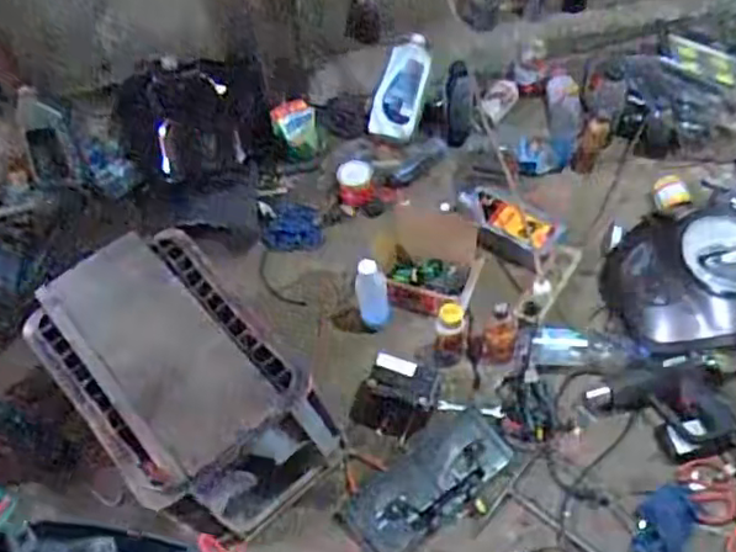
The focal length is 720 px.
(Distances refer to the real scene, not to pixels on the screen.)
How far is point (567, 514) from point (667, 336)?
352 mm

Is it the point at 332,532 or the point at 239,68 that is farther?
the point at 239,68

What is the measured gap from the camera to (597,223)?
4.679ft

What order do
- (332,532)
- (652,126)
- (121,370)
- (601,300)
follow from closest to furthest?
(121,370)
(332,532)
(601,300)
(652,126)

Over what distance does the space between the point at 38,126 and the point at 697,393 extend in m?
1.40

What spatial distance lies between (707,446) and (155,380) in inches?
34.63

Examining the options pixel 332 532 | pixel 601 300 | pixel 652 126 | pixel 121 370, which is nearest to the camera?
pixel 121 370

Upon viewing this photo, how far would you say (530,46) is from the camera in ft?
5.63

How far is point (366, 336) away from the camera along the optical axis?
137.4cm

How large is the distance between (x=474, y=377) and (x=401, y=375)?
0.15 metres

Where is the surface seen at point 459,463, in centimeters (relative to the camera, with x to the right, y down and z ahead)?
(15.6, 32.1, 121.8)

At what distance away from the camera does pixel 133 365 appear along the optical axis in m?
1.07

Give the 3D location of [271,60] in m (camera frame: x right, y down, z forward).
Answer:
(-0.203, -0.461, 1.599)

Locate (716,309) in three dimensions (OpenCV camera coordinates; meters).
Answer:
(0.603, 0.058, 1.195)

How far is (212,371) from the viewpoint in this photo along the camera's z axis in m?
1.05

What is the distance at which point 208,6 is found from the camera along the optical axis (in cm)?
152.2

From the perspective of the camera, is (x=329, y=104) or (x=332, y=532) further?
(x=329, y=104)

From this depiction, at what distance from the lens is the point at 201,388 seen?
3.431 ft

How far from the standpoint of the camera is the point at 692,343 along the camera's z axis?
119.6 cm

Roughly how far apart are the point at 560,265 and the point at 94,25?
1.03 m

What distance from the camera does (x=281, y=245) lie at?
5.000 feet

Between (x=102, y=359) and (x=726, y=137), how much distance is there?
1.29 metres

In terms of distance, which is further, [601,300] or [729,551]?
[601,300]
